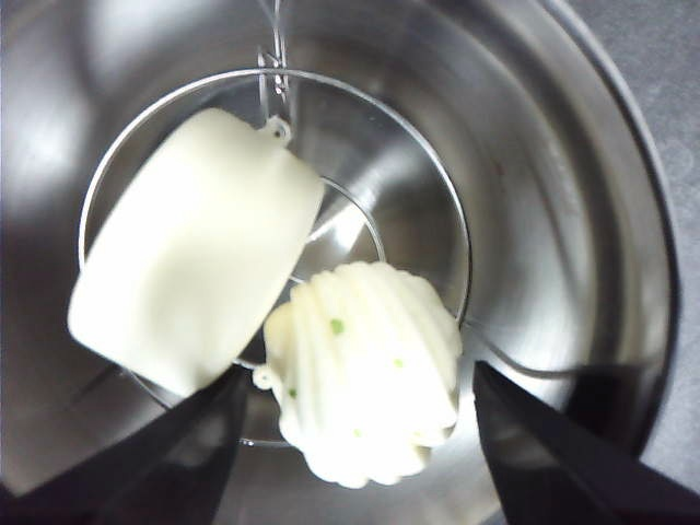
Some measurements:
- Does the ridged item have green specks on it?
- Yes, it does.
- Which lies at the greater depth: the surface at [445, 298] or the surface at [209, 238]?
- the surface at [445, 298]
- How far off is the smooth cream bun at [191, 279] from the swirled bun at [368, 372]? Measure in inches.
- around 1.7 inches
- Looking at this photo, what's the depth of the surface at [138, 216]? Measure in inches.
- around 3.8 inches
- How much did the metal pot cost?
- Can't tell from a photo.
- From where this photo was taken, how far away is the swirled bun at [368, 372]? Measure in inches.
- around 4.5 inches
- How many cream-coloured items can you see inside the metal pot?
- There are two cream-coloured items in the pot.
